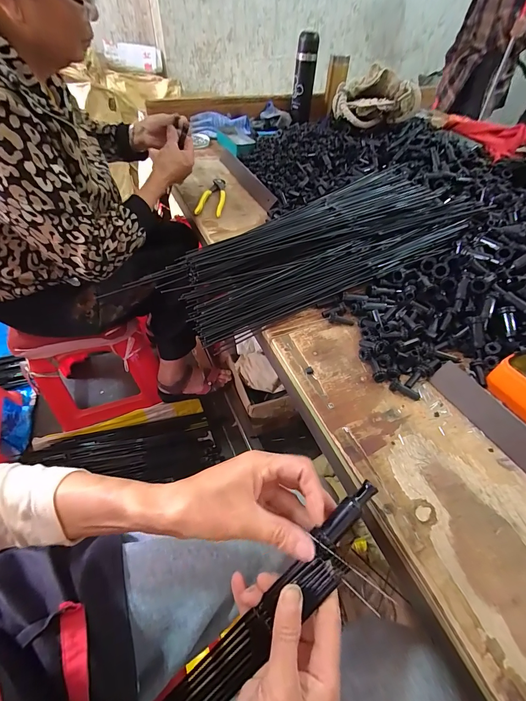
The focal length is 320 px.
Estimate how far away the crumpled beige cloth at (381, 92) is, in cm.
95.6
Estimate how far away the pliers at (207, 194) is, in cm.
75.2
